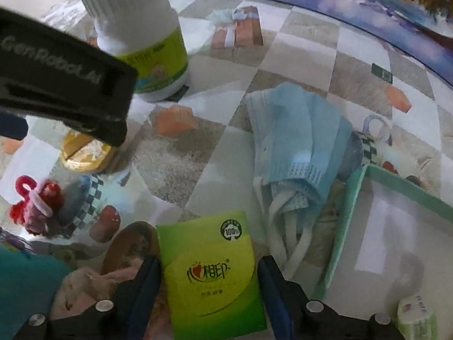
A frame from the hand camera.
- the green tissue pack width, estimated: 4.4 centimeters
